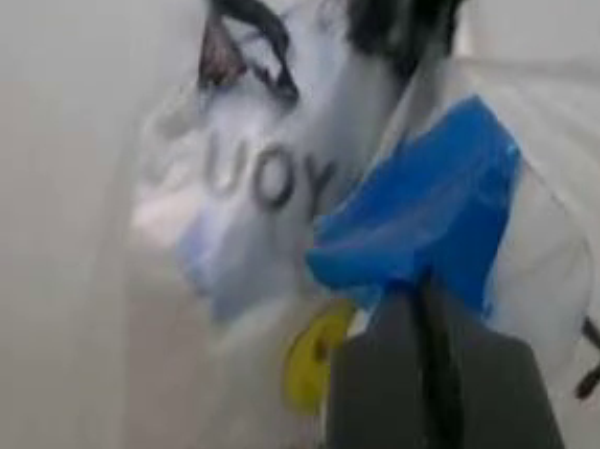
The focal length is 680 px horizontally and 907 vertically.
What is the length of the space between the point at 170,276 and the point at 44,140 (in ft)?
0.332

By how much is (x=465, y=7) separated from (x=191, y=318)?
231mm

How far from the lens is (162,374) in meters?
0.420

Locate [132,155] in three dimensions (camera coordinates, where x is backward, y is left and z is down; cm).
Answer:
(-44.9, 10.5, -3.2)

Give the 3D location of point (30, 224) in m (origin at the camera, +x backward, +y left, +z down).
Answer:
(-0.445, 0.168, 0.001)

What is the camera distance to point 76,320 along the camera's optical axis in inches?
18.35

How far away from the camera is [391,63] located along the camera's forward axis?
1.446ft

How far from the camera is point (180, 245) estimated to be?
1.362 feet

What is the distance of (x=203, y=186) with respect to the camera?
418mm

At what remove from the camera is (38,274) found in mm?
453

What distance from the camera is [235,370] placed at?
421 millimetres

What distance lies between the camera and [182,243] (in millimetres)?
415

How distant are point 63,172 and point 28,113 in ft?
0.107

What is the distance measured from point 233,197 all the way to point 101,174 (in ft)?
0.299

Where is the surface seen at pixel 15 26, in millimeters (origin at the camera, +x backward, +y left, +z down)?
(-416, 162, -84)

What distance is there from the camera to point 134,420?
0.427 meters

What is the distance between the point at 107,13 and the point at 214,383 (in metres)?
0.178

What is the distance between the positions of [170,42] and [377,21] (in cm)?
12.9
